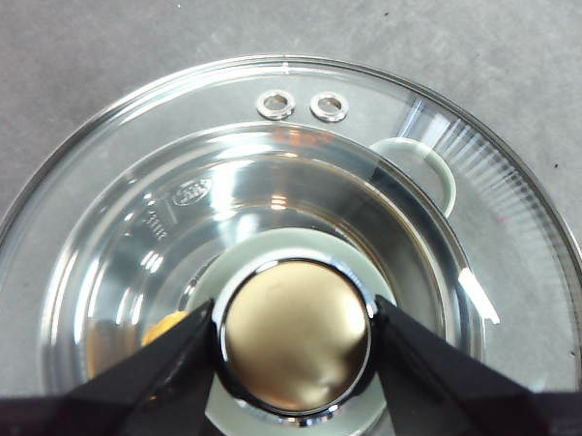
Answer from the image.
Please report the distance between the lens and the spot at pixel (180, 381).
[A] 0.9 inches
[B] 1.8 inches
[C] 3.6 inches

C

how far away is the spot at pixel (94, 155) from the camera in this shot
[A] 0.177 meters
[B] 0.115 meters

A

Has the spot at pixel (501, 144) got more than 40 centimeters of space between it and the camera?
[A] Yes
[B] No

B

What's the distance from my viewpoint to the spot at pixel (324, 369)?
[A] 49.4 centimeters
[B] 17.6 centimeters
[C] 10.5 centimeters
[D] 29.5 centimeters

C

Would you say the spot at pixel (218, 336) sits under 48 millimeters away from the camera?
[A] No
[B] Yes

A

